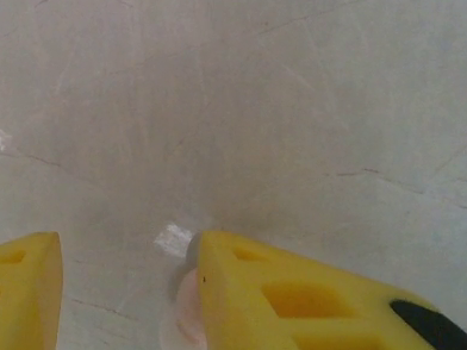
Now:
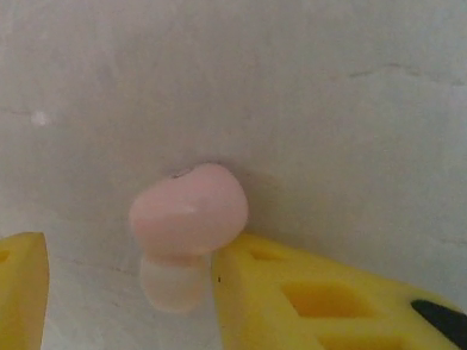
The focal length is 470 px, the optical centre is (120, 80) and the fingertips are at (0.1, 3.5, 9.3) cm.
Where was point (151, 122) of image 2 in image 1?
[169, 187]
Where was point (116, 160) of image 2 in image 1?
[131, 215]
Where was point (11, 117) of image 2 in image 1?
[40, 165]
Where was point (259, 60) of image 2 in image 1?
[269, 151]
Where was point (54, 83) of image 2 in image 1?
[87, 143]
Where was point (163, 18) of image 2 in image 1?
[195, 106]
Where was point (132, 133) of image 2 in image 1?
[150, 195]
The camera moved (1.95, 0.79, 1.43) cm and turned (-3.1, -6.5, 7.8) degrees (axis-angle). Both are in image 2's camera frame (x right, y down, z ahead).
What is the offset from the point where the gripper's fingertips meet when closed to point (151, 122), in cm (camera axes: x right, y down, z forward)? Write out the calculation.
In image 1: (169, 187)
Lens distortion: small
Without the rotation = (169, 187) rotated by (3.1, 6.5, -7.8) degrees = (235, 151)
Parallax in x = 235 - 151 = 84 px
Pixels from centre = 235 - 120 = 115 px
Depth = (focal length * move right - pixels from centre * move ahead) / parallax = (470 * 1.95 - 115 * 1.43) / 84 = (916.5 - 164.45) / 84 = 752.05 / 84 = 9.0 cm
Right of the camera = (x - centre x) * depth / focal length = (151 - 120) * 9.0 / 470 = 0.6 cm
Down from the camera = (y - centre y) * depth / focal length = (122 - 80) * 9.0 / 470 = 0.8 cm
From the fingertips = (right, down, depth) - fingertips = (0.6, 0.8, 9.0) - (0.1, 3.5, 9.3) = (0.5, -2.7, -0.3) cm
Is that point where the fingertips would close? no
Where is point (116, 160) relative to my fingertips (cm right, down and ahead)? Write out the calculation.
In image 1: (131, 215)
Lens distortion: small
Without the rotation = (131, 215) rotated by (3.1, 6.5, -7.8) degrees = (201, 183)
Parallax in x = 201 - 116 = 85 px
Pixels from centre = 201 - 120 = 81 px
Depth = (focal length * move right - pixels from centre * move ahead) / parallax = (470 * 1.95 - 81 * 1.43) / 85 = (916.5 - 115.83) / 85 = 800.67 / 85 = 9.4 cm
Right of the camera = (x - centre x) * depth / focal length = (116 - 120) * 9.4 / 470 = -0.1 cm
Down from the camera = (y - centre y) * depth / focal length = (160 - 80) * 9.4 / 470 = 1.6 cm
From the fingertips = (right, down, depth) - fingertips = (-0.1, 1.6, 9.4) - (0.1, 3.5, 9.3) = (-0.2, -1.9, 0.1) cm
Is that point where the fingertips would close? maybe
